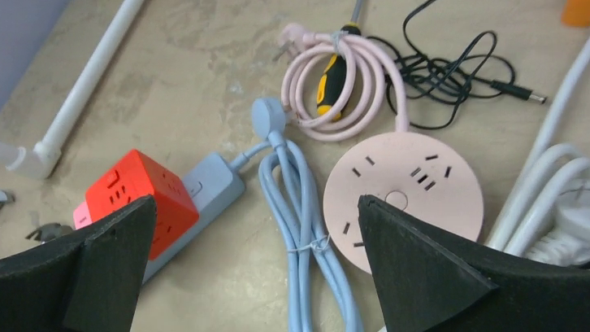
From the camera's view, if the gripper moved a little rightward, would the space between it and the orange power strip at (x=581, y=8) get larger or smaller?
Smaller
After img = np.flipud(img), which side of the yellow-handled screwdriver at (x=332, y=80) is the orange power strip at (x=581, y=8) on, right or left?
Right
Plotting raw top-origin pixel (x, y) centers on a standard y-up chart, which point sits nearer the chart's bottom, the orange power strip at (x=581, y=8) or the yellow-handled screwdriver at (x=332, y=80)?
The orange power strip
